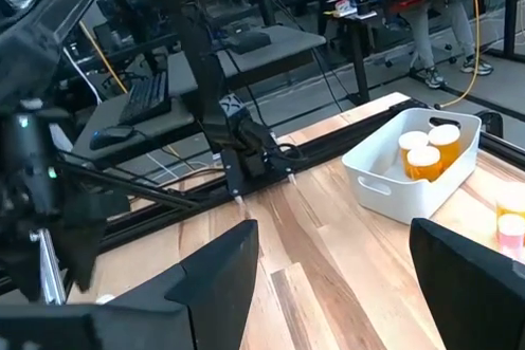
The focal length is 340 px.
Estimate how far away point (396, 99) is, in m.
0.818
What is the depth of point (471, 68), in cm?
301.9
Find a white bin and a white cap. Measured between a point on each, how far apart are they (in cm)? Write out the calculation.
White bin: at (399, 198), depth ≈ 45.9 cm
White cap: at (444, 134), depth ≈ 52.4 cm
Gap across the image ≈ 12.6 cm
Depth gap = 52.4 - 45.9 = 6.5 cm
Total distance = √(gap across the image² + depth gap²) = √(12.6² + 6.5²) = 14.2 cm
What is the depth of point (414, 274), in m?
0.414
